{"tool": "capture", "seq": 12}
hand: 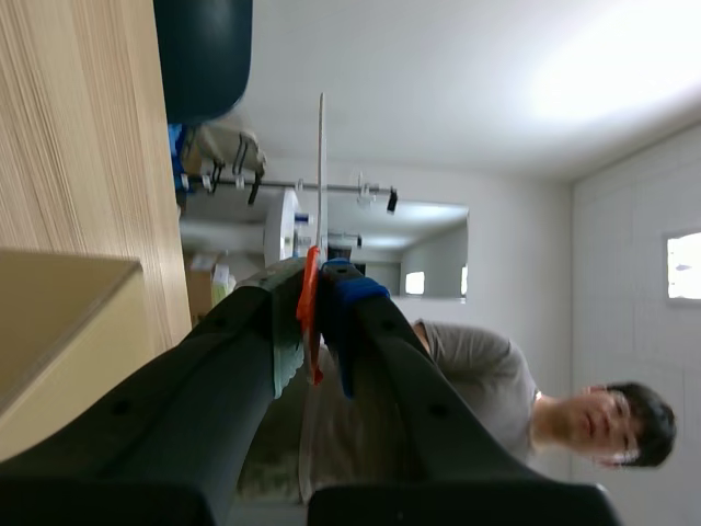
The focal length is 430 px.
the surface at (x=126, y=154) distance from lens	366 millimeters.
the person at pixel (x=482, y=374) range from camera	880 millimeters.
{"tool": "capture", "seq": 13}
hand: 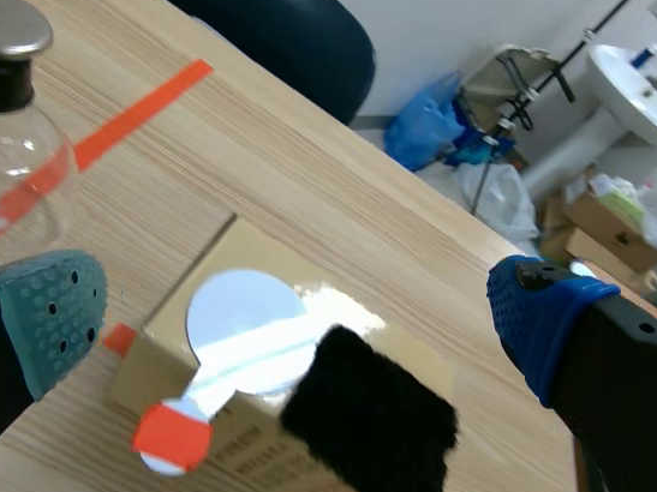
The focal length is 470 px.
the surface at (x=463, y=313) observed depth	496 millimeters.
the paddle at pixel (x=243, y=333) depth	241 millimeters.
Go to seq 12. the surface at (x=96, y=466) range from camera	52 millimeters.
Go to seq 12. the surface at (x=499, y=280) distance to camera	2325 millimeters.
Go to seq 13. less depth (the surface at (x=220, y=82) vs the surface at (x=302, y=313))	The surface at (x=302, y=313).
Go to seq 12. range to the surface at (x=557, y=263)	2334 millimeters.
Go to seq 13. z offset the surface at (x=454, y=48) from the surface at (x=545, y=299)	1620 millimeters.
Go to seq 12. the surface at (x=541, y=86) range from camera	1477 millimeters.
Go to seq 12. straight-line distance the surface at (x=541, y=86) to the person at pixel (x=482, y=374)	1100 millimeters.
